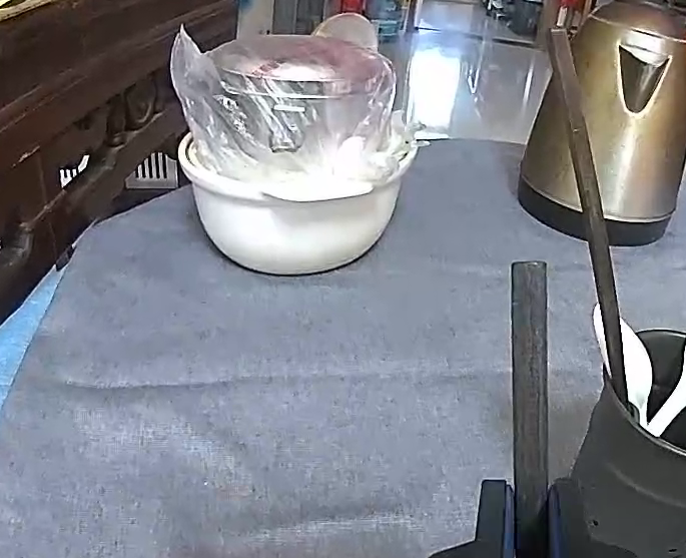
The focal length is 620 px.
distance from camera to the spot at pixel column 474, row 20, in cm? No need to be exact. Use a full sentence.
The spot at pixel column 474, row 20 lies at roughly 440 centimetres from the camera.
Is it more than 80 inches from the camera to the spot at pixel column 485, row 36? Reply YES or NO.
YES.
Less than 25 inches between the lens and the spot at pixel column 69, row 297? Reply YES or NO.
YES.
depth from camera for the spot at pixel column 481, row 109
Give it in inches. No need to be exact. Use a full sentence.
The estimated depth of the spot at pixel column 481, row 109 from the camera is 112 inches.
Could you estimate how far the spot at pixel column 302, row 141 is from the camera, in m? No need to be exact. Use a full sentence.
The spot at pixel column 302, row 141 has a depth from the camera of 0.40 metres.
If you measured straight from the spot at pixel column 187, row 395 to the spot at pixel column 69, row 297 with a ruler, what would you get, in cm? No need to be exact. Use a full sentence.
From the spot at pixel column 187, row 395 to the spot at pixel column 69, row 297 it is 15 centimetres.
